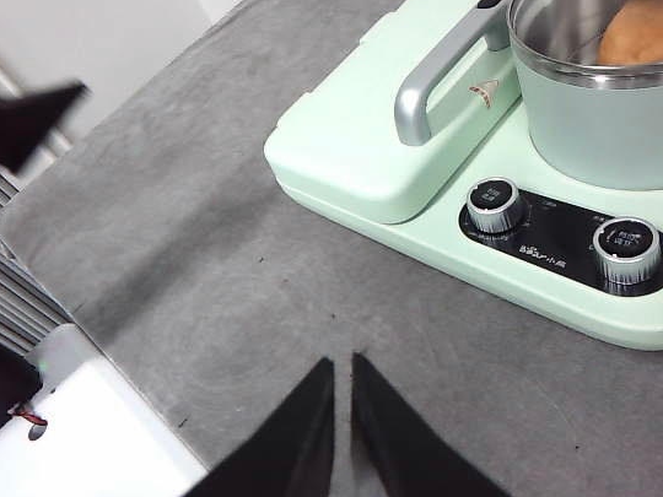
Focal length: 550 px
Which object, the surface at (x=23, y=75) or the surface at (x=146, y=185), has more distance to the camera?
the surface at (x=23, y=75)
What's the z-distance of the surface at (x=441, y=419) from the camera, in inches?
14.0 inches
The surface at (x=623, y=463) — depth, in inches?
11.8 inches
